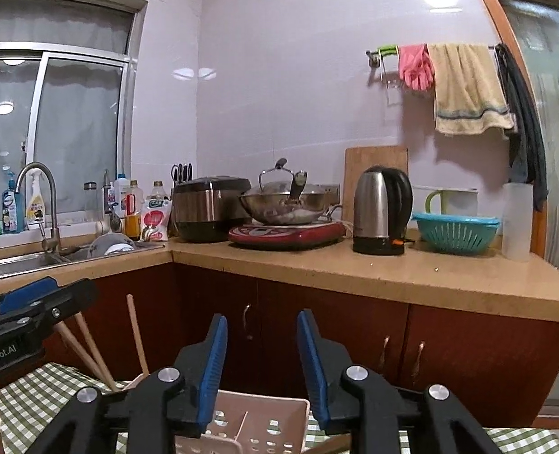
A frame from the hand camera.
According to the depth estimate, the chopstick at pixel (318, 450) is 147 millimetres from the camera.
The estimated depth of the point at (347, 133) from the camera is 1083 millimetres.
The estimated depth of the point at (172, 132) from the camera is 1478 millimetres.
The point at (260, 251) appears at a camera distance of 789 millimetres.
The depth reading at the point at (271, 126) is 1292 millimetres.
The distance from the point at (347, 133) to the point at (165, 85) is 1100 millimetres.
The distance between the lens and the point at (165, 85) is 1406 millimetres.
